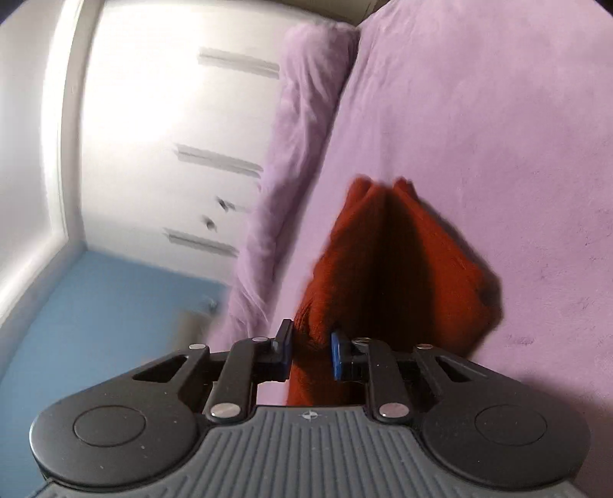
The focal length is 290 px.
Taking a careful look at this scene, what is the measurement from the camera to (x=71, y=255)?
2103 millimetres

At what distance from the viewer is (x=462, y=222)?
157 millimetres

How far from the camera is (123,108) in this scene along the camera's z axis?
1675mm

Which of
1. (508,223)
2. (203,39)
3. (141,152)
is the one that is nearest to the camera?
(508,223)

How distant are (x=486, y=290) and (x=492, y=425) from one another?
93 millimetres

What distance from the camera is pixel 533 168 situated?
0.104 metres

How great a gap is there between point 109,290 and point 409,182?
2.587 m

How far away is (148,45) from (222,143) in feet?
3.481

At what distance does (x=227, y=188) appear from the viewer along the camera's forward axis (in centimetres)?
214.5

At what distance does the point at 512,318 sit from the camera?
4.15 inches

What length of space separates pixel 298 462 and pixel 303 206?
83.6cm

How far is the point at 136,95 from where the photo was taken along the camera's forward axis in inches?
64.51

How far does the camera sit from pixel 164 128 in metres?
1.824

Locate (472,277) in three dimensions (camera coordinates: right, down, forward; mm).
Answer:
(79, 9, 123)

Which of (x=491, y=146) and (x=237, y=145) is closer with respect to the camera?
(x=491, y=146)

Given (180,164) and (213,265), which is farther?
(213,265)

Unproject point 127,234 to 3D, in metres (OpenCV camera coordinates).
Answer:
(-1.719, -0.243, 2.294)

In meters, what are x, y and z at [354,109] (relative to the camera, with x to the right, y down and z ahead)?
(0.087, -0.295, 0.503)

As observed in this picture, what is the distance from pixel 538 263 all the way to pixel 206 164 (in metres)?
2.256

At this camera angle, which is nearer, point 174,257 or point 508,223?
point 508,223

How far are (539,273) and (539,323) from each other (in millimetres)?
22

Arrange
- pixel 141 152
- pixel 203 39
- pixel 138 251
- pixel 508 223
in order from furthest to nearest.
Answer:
pixel 138 251 > pixel 141 152 > pixel 203 39 > pixel 508 223

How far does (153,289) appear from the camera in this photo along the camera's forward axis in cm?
226.1
